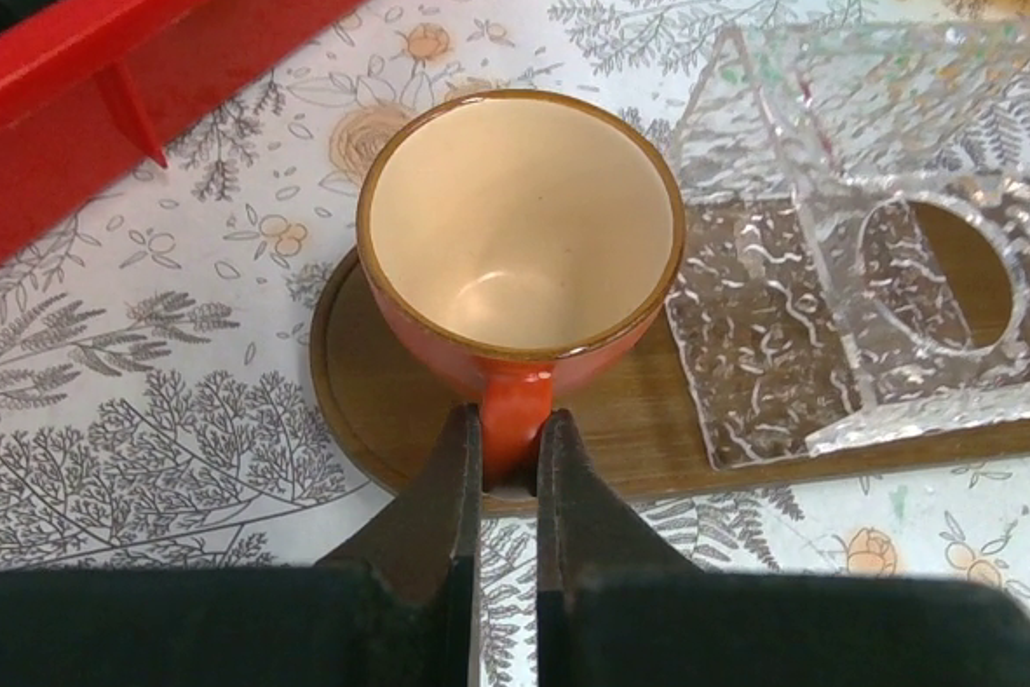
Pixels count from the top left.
To grasp the orange cup, the gripper must open about 6.3 centimetres.
Along the camera's viewing axis, the tray @ x=384, y=401 is 21.0 centimetres out.
In this image, the depth of the orange cup is roughly 16.7 centimetres.
